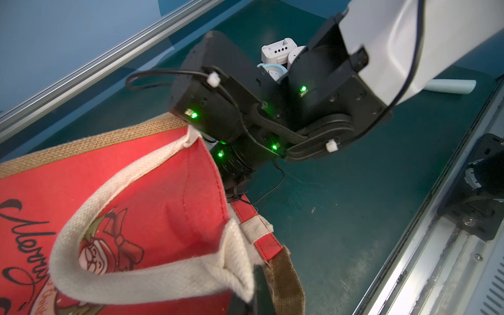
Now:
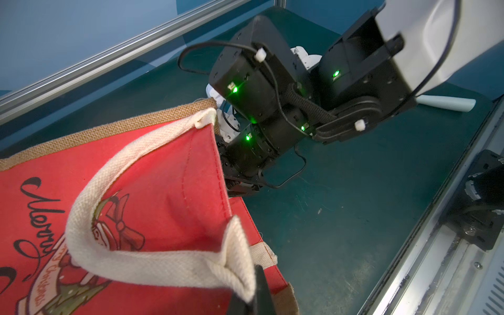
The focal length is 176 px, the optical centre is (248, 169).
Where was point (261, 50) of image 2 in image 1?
moved
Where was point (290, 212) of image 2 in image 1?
[283, 213]
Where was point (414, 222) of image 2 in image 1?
[412, 215]
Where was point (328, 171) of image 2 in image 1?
[321, 168]
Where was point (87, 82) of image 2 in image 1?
[76, 95]
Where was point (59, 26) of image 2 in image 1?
[41, 42]
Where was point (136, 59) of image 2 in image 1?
[123, 66]
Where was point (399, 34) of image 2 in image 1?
moved
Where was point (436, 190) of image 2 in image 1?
[435, 180]
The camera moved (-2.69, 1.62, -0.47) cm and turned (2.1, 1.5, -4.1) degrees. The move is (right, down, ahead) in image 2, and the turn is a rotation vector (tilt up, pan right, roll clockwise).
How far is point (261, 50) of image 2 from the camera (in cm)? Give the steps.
Match in image 1: it moved, so can't triangulate
Estimated depth ≈ 12.8 cm
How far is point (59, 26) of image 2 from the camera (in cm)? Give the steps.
Match in image 1: (41, 42)
Lens distortion: small, but non-square pixels can throw off triangulation
Estimated depth ≈ 37.8 cm
